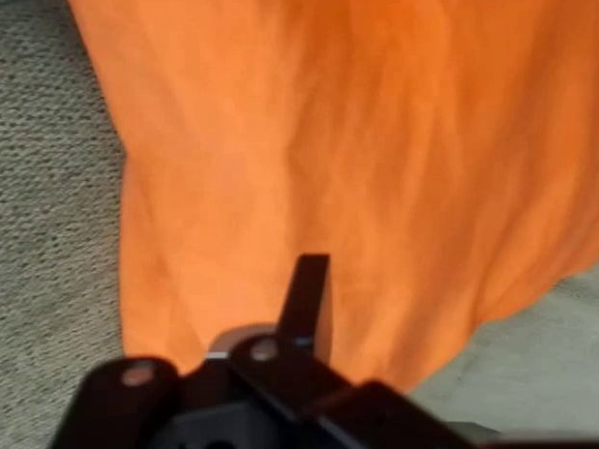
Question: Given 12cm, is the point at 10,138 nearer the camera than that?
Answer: No

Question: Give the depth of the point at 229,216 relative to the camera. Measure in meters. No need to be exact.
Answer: Roughly 0.27m.

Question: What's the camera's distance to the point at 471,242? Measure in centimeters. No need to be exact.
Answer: Depth: 32cm.

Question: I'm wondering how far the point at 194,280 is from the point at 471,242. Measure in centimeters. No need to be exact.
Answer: It comes to 13cm.

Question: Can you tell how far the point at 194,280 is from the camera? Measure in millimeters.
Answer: Approximately 301mm.

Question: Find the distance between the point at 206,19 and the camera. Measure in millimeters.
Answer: Estimated at 225mm.

